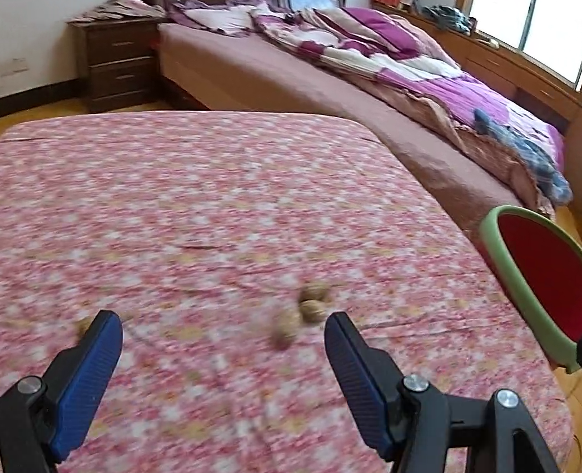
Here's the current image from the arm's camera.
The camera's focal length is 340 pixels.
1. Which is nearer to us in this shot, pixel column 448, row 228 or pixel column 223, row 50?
pixel column 448, row 228
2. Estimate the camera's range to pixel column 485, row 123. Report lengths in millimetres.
809 mm
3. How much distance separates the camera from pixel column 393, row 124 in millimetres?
924 mm
